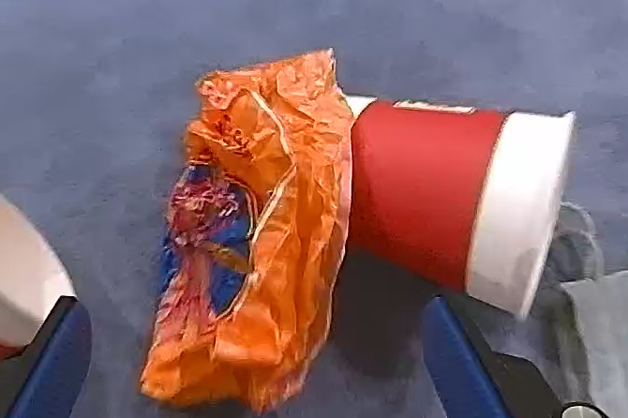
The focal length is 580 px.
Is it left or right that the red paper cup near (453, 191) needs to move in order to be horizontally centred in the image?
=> left
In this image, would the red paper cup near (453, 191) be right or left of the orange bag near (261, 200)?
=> right
